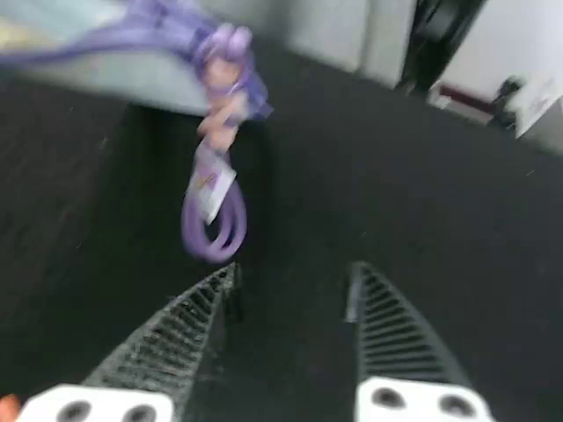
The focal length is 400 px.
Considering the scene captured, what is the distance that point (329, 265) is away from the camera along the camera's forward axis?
0.886 feet

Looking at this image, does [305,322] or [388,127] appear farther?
[388,127]

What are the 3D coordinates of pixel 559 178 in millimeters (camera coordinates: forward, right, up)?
(353, 250, 25)

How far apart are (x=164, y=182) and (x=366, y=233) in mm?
152

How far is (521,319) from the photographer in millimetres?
266

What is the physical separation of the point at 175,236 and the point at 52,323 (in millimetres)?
85

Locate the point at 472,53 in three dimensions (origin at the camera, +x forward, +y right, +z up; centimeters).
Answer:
(162.2, 79.3, 61.9)

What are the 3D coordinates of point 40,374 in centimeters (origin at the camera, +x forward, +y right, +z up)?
(21.0, -12.4, -8.8)

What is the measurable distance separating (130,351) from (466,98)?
6.212ft

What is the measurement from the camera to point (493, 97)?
1674 millimetres

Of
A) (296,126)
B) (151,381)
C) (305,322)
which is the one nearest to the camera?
(151,381)

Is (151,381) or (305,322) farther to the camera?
(305,322)

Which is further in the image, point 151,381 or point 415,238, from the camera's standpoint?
point 415,238

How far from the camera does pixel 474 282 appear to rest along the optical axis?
0.913 ft

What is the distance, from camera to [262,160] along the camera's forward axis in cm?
31.7

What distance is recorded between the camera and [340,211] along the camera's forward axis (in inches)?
11.74

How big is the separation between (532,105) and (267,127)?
1463 millimetres

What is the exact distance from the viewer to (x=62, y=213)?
0.267 m

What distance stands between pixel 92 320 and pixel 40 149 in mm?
143

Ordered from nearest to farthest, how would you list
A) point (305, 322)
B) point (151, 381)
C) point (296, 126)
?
point (151, 381), point (305, 322), point (296, 126)

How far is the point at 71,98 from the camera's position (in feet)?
1.085

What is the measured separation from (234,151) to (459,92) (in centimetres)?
169.5

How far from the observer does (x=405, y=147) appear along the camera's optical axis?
13.72 inches
